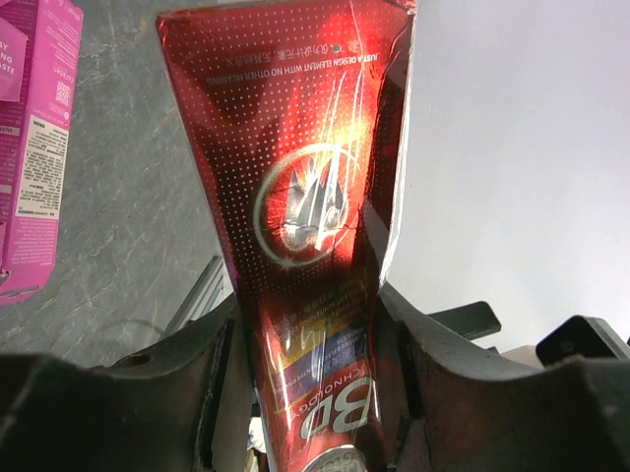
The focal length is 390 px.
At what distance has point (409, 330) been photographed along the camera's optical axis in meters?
0.091

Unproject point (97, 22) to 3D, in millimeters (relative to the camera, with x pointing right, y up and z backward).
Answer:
(-176, 170, -301)

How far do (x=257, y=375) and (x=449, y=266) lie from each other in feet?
2.509

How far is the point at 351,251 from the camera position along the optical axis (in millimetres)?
110

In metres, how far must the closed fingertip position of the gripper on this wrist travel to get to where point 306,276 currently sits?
0.044

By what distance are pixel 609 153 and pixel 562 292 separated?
11.94 inches

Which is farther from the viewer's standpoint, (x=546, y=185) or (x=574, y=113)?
(x=546, y=185)

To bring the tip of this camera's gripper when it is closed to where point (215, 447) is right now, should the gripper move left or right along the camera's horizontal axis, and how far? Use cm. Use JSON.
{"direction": "left", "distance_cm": 2.0}

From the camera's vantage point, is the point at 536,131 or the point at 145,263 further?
the point at 536,131

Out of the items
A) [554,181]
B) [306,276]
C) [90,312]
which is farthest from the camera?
[554,181]

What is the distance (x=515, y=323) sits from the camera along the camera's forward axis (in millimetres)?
871

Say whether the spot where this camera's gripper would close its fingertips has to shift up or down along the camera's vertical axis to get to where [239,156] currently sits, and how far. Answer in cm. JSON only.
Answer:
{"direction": "up", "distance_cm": 3.7}

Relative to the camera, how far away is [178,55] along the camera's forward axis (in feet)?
0.238

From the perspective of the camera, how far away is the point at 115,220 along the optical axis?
1.185 ft

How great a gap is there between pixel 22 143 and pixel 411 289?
75.5cm

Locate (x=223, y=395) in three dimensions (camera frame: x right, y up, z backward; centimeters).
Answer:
(-2.1, -3.5, -8.4)

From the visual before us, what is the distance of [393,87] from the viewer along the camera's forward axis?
0.092 metres

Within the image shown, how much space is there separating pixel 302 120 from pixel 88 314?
1.076 ft

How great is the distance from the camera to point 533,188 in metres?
0.748

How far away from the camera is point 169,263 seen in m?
0.517

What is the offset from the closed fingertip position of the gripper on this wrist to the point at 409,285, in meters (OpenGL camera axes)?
(0.194, -0.086, -0.689)

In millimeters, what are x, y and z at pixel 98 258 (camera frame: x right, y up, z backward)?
(-196, -18, -339)

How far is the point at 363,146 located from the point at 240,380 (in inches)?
2.71

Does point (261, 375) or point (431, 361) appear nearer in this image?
point (431, 361)

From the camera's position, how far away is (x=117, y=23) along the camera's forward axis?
1.076 feet

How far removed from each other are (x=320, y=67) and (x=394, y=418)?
0.086 metres

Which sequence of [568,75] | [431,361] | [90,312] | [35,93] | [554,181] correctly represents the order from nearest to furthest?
[431,361]
[35,93]
[90,312]
[568,75]
[554,181]
